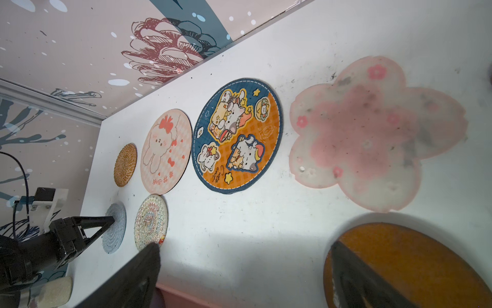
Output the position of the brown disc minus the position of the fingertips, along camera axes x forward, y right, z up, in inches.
(1.6, 5.7, -1.0)

